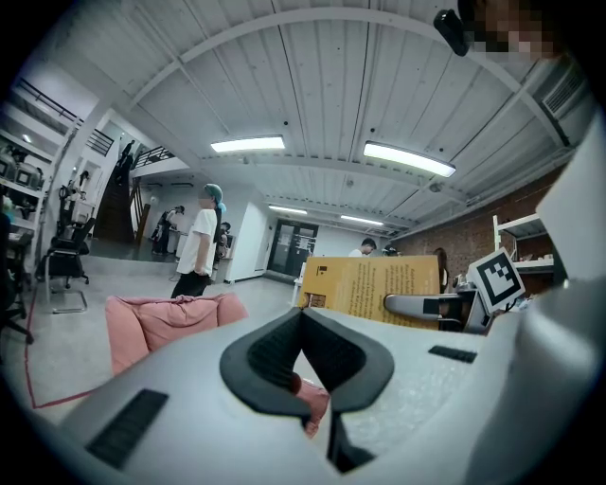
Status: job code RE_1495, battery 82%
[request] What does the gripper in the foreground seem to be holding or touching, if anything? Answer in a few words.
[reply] Possibly some pink fabric
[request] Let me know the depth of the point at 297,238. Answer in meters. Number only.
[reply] 5.21
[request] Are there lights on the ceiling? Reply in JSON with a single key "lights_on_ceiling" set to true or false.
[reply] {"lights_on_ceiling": true}
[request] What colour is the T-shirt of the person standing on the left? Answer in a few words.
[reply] White
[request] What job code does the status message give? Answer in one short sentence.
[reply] The job code is RE_1495.
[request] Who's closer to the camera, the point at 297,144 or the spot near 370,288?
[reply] spot near 370,288
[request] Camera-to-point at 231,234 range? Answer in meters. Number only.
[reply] 3.62
